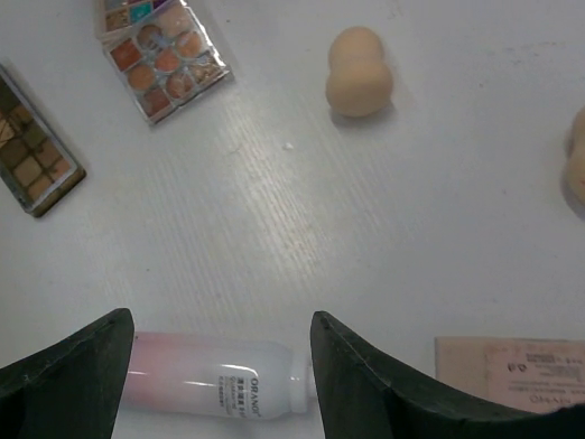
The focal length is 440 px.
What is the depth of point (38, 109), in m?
0.34
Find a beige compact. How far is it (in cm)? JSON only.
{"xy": [512, 370], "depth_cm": 23.5}
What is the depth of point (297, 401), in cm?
23.1
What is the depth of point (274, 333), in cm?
27.3
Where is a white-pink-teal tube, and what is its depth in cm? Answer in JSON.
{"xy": [215, 381], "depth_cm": 23.2}
